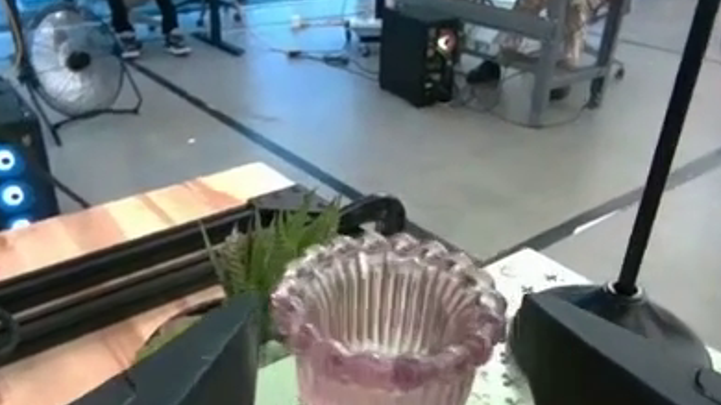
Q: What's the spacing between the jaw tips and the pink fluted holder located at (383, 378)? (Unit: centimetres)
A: Straight-line range from the fingertips to the pink fluted holder located at (383, 378): 2.0 centimetres.
